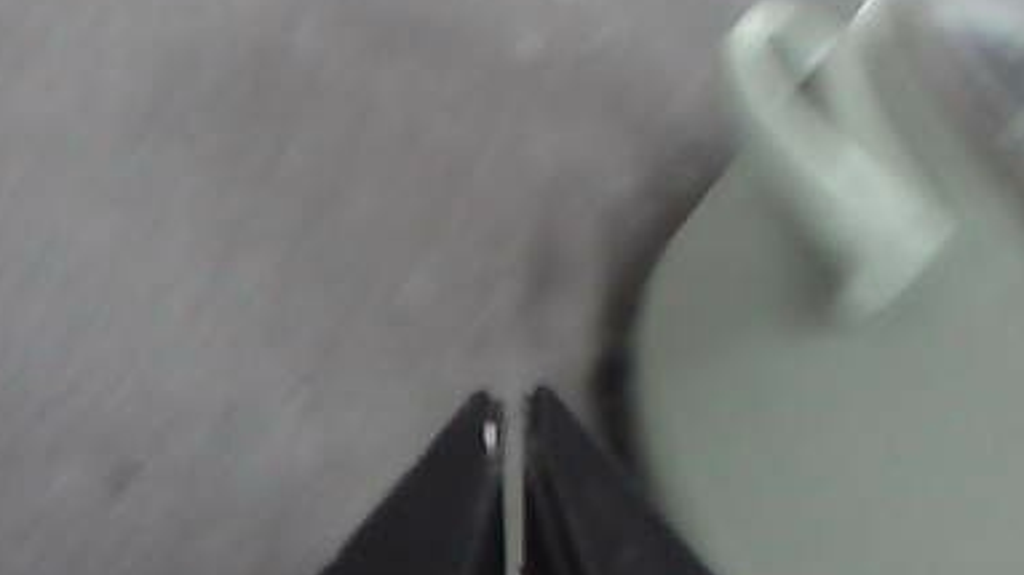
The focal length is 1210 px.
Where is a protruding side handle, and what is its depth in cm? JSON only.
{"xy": [864, 220], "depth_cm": 23.5}
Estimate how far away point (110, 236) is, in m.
0.310
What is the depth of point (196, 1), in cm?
41.3
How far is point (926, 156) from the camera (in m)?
0.246
